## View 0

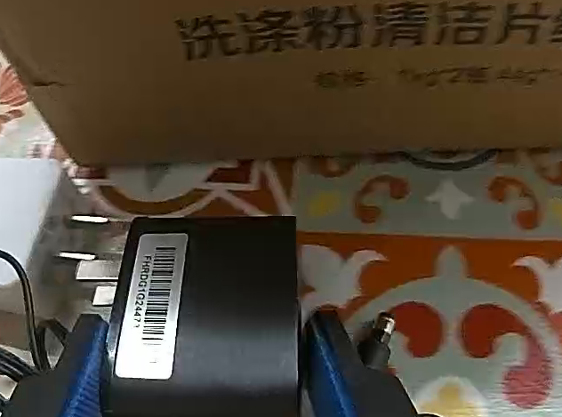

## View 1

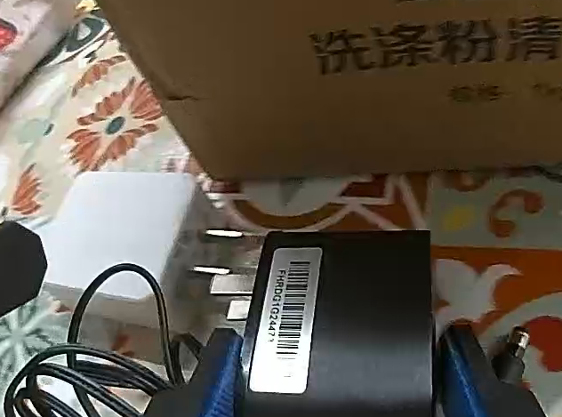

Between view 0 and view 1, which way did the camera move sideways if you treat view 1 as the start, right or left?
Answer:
Right.
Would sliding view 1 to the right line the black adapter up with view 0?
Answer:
No.
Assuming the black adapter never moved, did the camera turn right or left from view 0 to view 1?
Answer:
Left.
